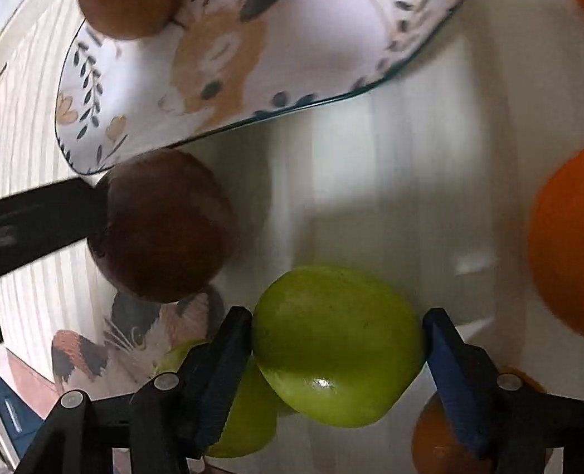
1. between the green apple seen at 340,343 and the spot at 176,235 which is further from camera
A) the green apple seen at 340,343 B) the spot at 176,235
B)
2. The spot at 429,279 or the partly hidden orange seen at 441,454: which one is nearer the camera?
A) the spot at 429,279 B) the partly hidden orange seen at 441,454
B)
3. Find the real distance, not the image one, between the partly hidden orange seen at 441,454 and the spot at 165,270.
A) 0.20 metres B) 0.11 metres
B)
4. Judging from the image, how far is the green apple seen at 340,343 from the spot at 294,13?
A) 0.07 metres B) 0.14 metres
B)
5. Camera-to-spot at 536,146 range?
A) 0.10 metres B) 0.20 metres
A)
6. How far from the spot at 176,235 is the spot at 536,146?
A) 0.27 metres B) 0.07 metres C) 0.14 metres D) 0.53 metres
C)
7. camera to the spot at 244,180 distance pls
A) 0.24 metres B) 0.35 metres C) 0.52 metres D) 0.16 metres
D)
8. Give me the range from the camera to the spot at 165,270.
A) 0.24 metres B) 0.06 metres C) 0.12 metres
C)
